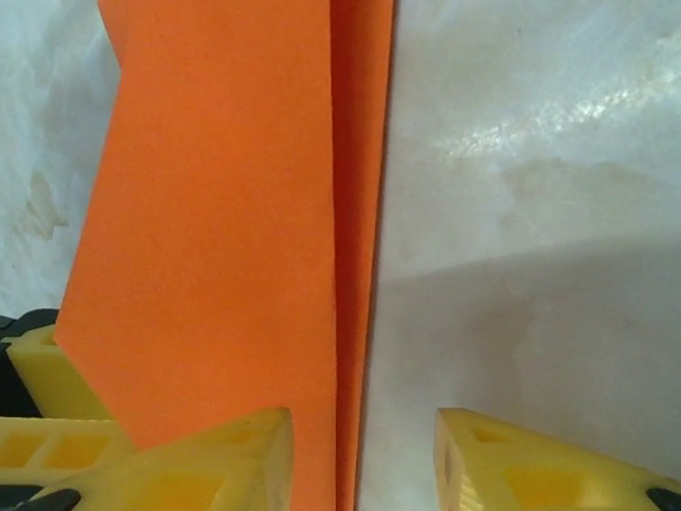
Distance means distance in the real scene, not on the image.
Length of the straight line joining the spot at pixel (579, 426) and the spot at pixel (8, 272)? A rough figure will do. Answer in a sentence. The distance from the spot at pixel (579, 426) to the spot at pixel (8, 272) is 0.31 meters.
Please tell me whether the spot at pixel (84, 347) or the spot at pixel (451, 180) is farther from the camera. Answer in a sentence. Measured from the camera, the farther of the spot at pixel (84, 347) and the spot at pixel (451, 180) is the spot at pixel (84, 347).
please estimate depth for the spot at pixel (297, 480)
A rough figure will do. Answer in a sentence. From where the picture was taken, the spot at pixel (297, 480) is about 0.13 meters away.
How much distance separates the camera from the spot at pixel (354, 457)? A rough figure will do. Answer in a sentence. Seen from the camera, the spot at pixel (354, 457) lies at a depth of 0.13 meters.
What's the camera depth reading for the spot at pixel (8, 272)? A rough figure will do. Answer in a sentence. Seen from the camera, the spot at pixel (8, 272) lies at a depth of 0.30 meters.
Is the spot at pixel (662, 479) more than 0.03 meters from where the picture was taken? Yes.
